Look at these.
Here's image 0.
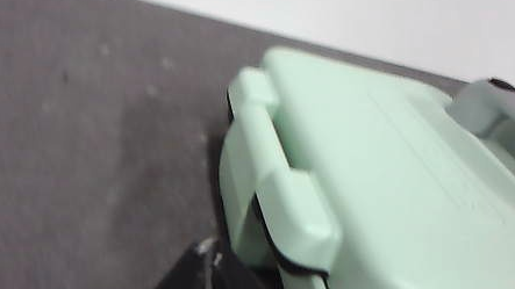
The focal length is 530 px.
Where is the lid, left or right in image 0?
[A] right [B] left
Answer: A
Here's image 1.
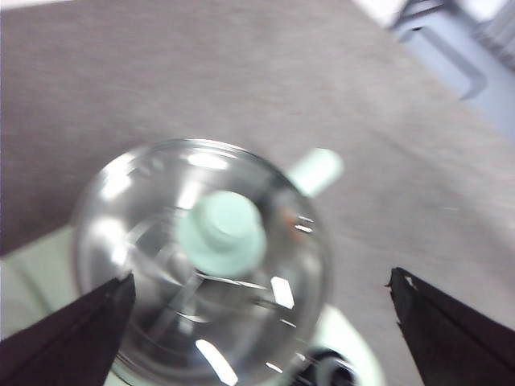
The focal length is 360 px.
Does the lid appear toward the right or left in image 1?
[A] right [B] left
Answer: B
